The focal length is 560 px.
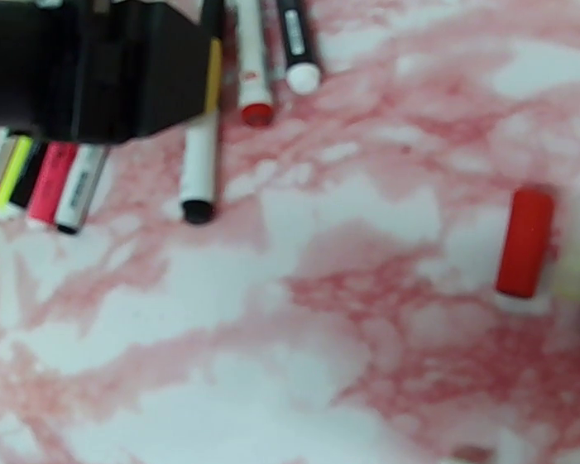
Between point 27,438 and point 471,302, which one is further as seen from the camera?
point 27,438

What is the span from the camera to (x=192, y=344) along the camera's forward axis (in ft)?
0.828

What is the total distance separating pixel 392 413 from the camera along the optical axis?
0.657 ft

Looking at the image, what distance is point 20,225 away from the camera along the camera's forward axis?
35.1 cm

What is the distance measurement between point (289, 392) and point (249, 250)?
6.8 cm

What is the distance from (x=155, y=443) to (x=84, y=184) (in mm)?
155

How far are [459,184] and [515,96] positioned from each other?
0.153 ft

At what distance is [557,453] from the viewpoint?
0.166 meters

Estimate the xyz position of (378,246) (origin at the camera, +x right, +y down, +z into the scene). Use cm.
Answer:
(3.6, 0.6, 22.4)

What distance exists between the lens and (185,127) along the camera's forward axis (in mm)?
297

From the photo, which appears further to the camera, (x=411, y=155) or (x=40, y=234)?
(x=40, y=234)

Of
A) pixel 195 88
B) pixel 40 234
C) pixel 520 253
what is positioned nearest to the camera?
pixel 520 253

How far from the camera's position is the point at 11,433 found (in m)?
0.299

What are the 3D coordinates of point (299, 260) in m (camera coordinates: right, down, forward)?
(0.004, 0.012, 0.239)

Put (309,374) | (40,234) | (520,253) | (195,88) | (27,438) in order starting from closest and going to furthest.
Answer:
(520,253) → (309,374) → (195,88) → (27,438) → (40,234)

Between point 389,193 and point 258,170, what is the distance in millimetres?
68

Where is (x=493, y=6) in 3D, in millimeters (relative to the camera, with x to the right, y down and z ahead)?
(95, -106, 230)

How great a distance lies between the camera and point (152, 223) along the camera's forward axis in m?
0.287

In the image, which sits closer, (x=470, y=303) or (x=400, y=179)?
(x=470, y=303)

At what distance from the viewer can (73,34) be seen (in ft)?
0.660

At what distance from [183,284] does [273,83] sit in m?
0.111

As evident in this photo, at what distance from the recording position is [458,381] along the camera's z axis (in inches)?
7.56

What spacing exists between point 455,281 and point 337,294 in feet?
0.162
